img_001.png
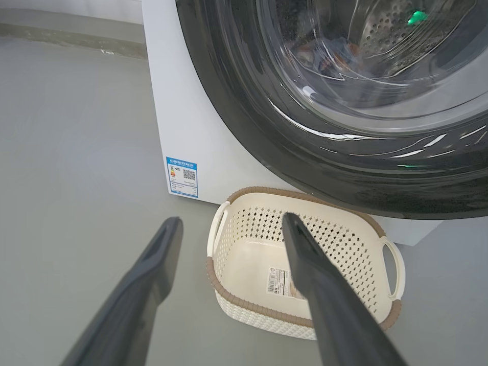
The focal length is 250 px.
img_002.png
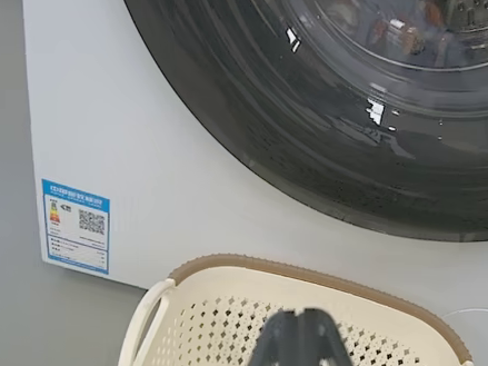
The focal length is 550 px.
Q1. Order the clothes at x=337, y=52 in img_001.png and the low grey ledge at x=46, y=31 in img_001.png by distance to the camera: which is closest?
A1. clothes

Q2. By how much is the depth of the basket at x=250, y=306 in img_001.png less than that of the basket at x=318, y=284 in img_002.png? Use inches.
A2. 7.2

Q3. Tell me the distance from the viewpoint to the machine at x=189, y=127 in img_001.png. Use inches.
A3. 17.1

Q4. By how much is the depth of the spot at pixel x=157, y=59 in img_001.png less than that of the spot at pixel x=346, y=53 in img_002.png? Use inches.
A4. 2.2

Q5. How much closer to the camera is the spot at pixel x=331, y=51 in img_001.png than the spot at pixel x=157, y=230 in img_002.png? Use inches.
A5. 8.2

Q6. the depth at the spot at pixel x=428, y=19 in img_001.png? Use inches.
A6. 11.2

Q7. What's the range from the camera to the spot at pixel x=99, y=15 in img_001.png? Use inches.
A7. 44.3

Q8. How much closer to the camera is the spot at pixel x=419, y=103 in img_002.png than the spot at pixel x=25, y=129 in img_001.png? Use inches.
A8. 11.0

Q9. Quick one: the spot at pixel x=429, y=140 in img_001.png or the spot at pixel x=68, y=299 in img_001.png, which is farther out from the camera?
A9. spot at pixel x=68, y=299 in img_001.png

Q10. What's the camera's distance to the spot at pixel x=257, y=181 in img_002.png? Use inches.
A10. 18.9

